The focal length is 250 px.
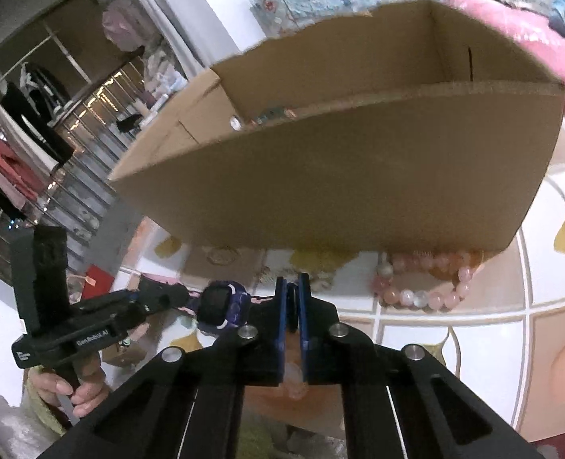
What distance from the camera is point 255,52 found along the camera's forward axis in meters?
0.249

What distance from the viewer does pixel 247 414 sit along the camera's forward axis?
5.41 inches

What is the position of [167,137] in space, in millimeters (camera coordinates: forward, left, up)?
(231, 125, 98)

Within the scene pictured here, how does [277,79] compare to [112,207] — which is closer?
[277,79]

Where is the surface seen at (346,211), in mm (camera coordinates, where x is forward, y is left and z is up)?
(124, -33, 9)

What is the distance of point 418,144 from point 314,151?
0.040 metres

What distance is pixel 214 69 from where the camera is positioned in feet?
0.917

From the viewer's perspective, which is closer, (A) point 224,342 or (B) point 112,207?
(A) point 224,342

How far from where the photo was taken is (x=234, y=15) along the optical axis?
1.323 metres

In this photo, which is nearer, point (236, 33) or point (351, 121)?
point (351, 121)

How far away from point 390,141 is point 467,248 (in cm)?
10.2

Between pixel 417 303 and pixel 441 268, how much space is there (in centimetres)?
2.8

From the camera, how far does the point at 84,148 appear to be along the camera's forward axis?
5.743 feet

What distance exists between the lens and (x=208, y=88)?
0.275m

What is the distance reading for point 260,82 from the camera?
288 mm

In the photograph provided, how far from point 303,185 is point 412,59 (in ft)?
0.786

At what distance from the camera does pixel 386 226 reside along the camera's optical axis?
12.6 centimetres

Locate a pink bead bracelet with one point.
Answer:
[425,280]
